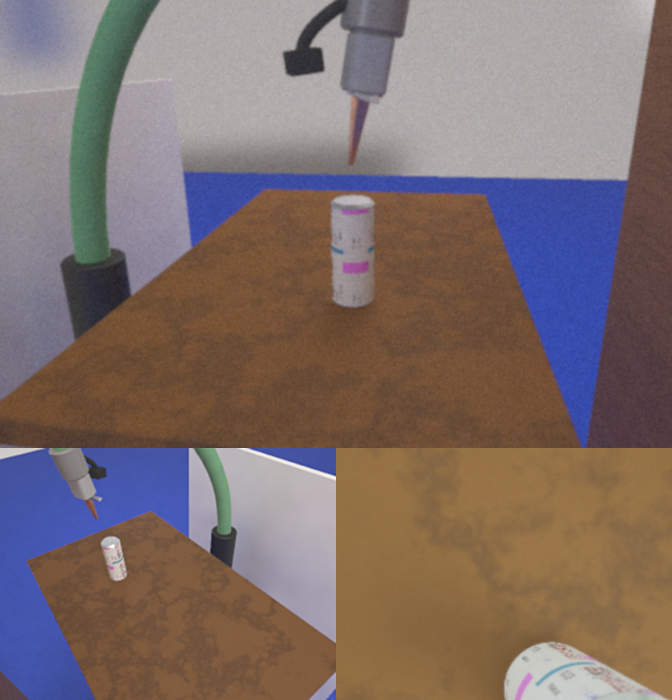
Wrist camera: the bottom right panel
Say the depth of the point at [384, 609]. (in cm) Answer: 27.5 cm
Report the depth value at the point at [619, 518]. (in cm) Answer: 29.0 cm
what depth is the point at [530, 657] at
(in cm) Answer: 25.5 cm
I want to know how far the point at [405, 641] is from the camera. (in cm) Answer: 27.6 cm
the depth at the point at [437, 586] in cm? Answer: 27.8 cm
